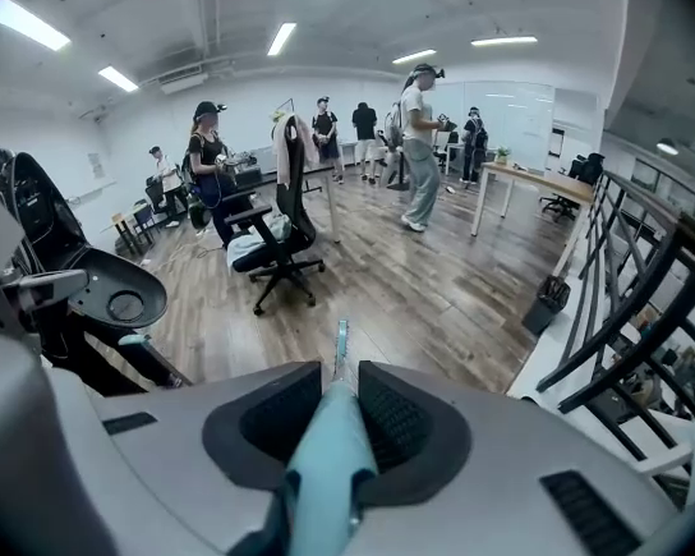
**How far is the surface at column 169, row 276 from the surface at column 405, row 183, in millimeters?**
It's about 4107 millimeters.

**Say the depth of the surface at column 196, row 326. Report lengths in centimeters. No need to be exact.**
I'd estimate 125 centimeters.

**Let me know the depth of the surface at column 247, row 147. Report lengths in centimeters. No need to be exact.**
I'd say 369 centimeters.

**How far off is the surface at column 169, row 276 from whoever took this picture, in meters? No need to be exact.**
It's 1.80 meters away.

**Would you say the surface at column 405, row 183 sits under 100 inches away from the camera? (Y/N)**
N

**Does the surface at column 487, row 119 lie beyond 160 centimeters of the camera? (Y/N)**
Y

